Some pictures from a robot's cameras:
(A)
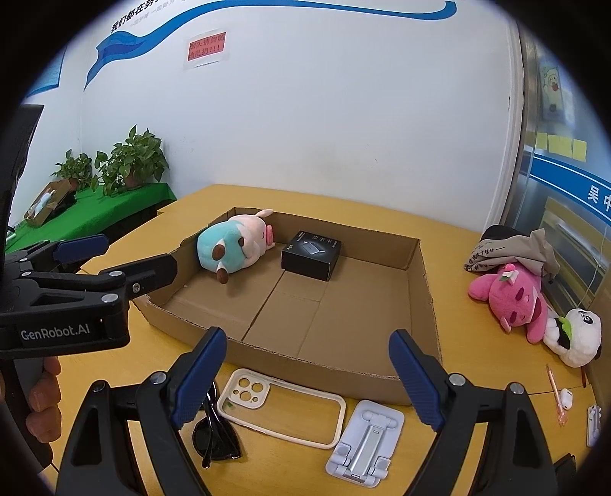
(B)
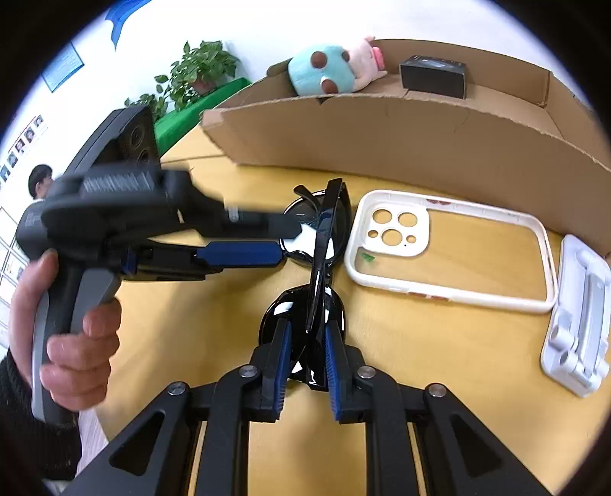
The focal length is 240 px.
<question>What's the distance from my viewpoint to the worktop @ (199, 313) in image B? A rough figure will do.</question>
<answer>Around 174 millimetres.</answer>
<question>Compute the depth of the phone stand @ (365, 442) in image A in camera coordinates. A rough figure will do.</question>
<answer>Somewhere near 198 millimetres.</answer>
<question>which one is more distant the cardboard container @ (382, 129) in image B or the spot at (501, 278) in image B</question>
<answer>The cardboard container @ (382, 129) in image B is the more distant one.</answer>
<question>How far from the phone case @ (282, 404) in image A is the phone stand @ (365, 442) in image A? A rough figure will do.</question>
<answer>~113 millimetres</answer>
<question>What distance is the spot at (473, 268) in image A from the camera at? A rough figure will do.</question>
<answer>545 millimetres from the camera.</answer>
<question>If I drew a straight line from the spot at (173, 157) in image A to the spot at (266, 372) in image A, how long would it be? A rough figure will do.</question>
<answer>About 1270 millimetres, straight-line.</answer>
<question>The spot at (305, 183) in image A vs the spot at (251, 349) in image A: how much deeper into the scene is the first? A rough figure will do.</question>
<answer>740 millimetres farther.</answer>
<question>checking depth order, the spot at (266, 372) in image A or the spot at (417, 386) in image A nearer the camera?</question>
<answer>I'd say the spot at (417, 386) in image A.</answer>
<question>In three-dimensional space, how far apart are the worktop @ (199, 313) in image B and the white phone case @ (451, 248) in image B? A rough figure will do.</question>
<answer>Somewhere around 194 millimetres.</answer>
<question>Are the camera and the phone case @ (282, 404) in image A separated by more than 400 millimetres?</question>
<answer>Nope.</answer>
